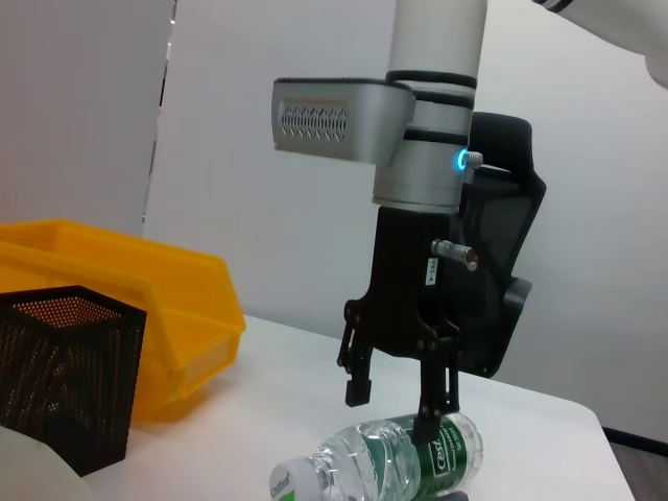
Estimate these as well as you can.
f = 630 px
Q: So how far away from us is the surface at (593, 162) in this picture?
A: About 91.9 in from the camera.
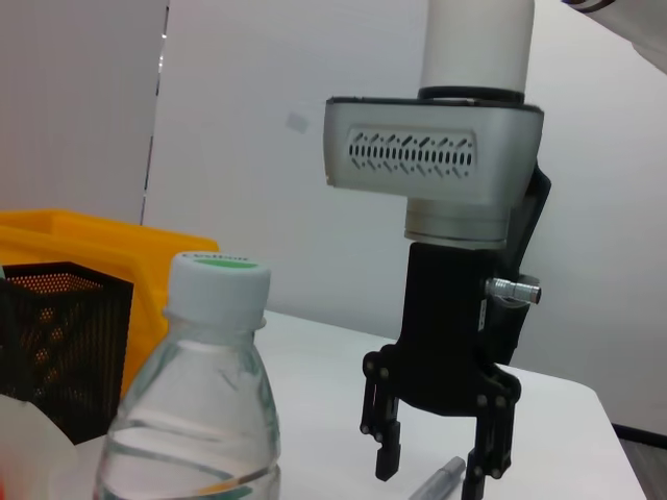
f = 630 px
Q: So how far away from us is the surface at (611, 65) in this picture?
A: About 89.4 in from the camera.
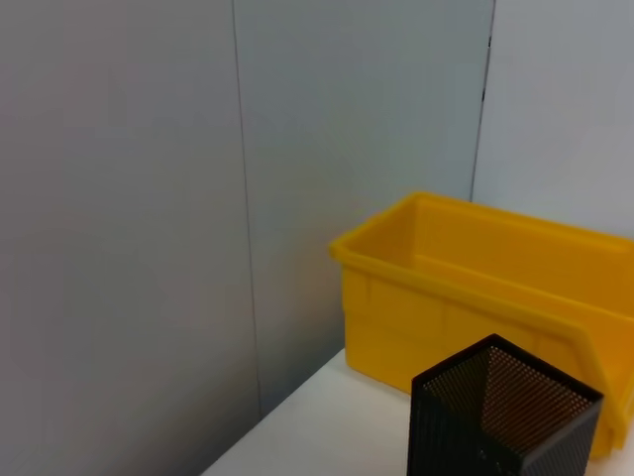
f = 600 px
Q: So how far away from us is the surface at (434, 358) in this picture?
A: About 17.3 in from the camera.
